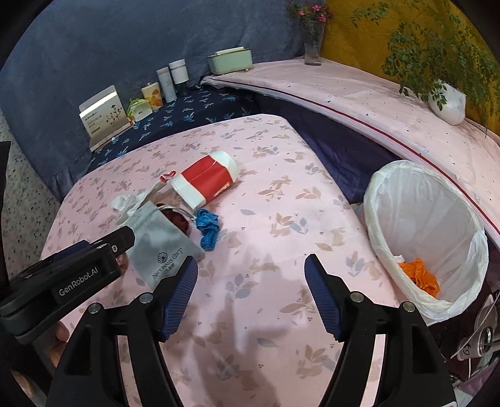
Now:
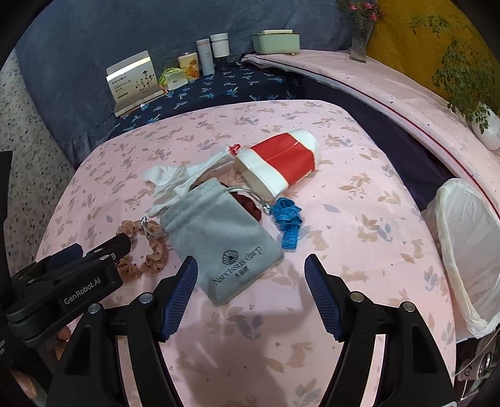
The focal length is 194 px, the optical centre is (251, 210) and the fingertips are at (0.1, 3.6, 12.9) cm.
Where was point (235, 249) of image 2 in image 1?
[165, 251]
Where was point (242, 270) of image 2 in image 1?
[170, 266]
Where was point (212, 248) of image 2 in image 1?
[150, 252]
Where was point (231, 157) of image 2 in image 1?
[162, 183]
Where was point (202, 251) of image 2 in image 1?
[143, 255]
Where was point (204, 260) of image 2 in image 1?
[146, 261]
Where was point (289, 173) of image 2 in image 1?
[205, 189]
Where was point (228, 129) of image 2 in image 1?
[175, 156]
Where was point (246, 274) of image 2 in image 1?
[173, 269]
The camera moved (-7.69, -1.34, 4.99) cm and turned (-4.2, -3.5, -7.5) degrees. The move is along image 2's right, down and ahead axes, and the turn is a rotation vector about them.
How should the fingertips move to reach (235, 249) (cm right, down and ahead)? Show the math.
In image 1: (165, 251)
Lens distortion: too large to triangulate
Depth by eye ≈ 16.3 cm
Right of the camera = (x − centre x) × depth ÷ focal length = (235 − 251) × 16.3 ÷ 194 = -1.3 cm
Down from the camera = (y − centre y) × depth ÷ focal length = (249 − 210) × 16.3 ÷ 194 = 3.3 cm
Offset = (right, down, depth) − fingertips = (-1.3, 3.3, 16.3) − (0.1, 3.6, 12.9) = (-1.4, -0.3, 3.4) cm
Would the fingertips close on that exact spot? no
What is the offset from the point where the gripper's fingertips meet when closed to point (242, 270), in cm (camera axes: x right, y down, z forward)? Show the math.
In image 1: (170, 266)
Lens distortion: too large to triangulate
Depth by eye ≈ 15.7 cm
Right of the camera ≈ -0.8 cm
Down from the camera ≈ 5.0 cm
Offset = (right, down, depth) − fingertips = (-0.8, 5.0, 15.7) − (0.1, 3.6, 12.9) = (-0.9, 1.4, 2.8) cm
Would the fingertips close on that exact spot? no
